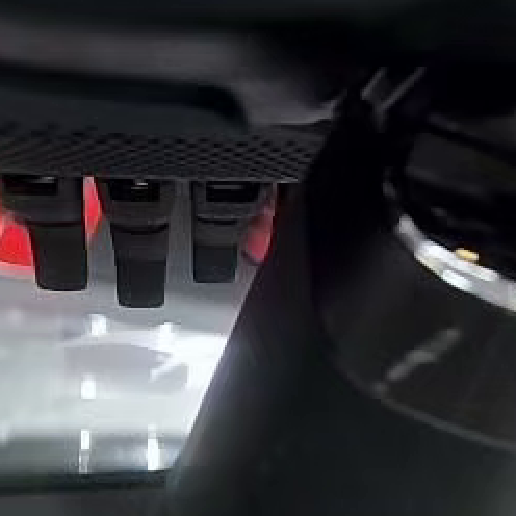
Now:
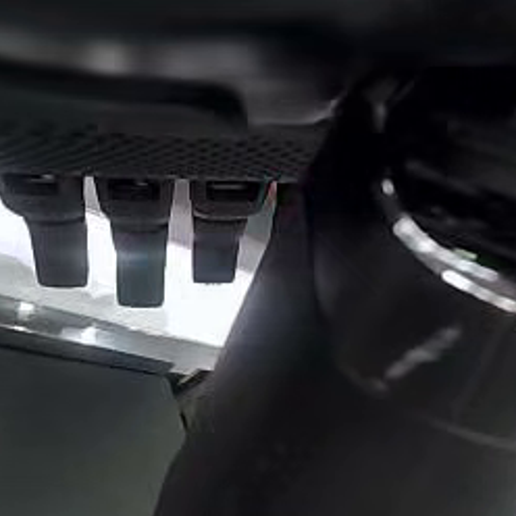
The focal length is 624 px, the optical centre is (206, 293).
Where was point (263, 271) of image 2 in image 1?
on the gripper
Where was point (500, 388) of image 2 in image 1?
on the gripper
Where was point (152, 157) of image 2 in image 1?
on the gripper
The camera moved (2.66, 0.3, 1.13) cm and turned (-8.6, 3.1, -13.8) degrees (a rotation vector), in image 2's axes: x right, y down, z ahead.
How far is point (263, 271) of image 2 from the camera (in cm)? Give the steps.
Match in image 1: it moves with the camera, so can't triangulate
Depth by eye ≈ 6.7 cm
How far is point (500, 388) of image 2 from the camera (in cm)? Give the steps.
Match in image 1: it moves with the camera, so can't triangulate
Depth by eye ≈ 5.5 cm
